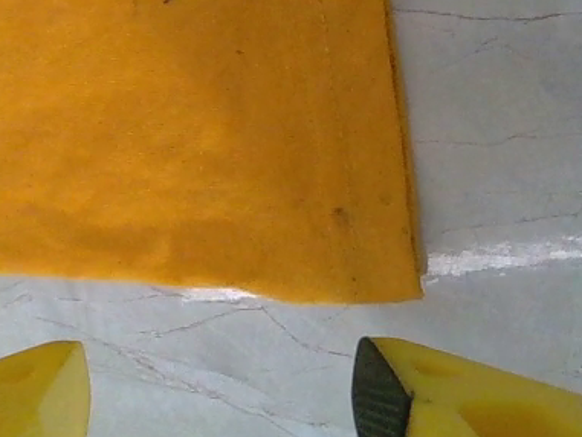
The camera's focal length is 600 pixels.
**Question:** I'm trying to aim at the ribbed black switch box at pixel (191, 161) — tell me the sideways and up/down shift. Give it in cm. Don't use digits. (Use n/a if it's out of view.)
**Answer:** n/a

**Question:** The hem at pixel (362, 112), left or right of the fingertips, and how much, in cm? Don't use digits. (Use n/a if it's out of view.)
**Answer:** three centimetres right

